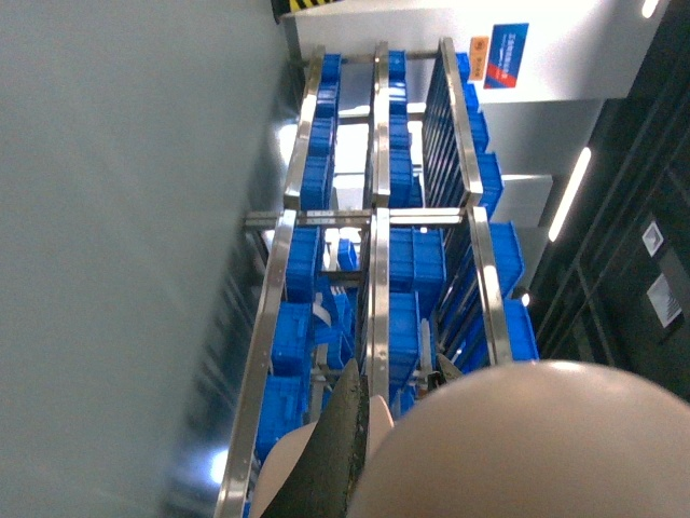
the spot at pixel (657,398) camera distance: 6.9 cm
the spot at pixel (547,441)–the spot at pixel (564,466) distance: 0.4 cm
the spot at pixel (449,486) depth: 6.4 cm
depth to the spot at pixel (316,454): 7.9 cm
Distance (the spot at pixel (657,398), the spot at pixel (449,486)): 3.7 cm
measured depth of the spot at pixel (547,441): 6.5 cm
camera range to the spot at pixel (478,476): 6.3 cm
